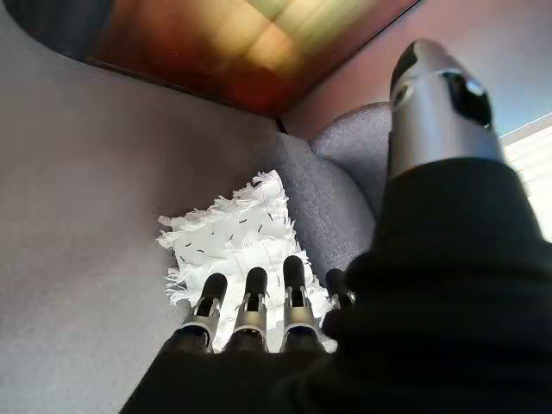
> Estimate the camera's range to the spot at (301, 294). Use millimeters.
126 mm from the camera.
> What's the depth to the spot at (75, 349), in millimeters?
It's 572 mm away.
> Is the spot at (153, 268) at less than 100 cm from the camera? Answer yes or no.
yes
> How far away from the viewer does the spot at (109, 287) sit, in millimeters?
The depth is 666 mm.
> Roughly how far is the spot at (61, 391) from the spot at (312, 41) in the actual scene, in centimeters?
They're about 150.1 cm apart.
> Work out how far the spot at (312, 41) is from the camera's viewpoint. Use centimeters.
125.6 cm.
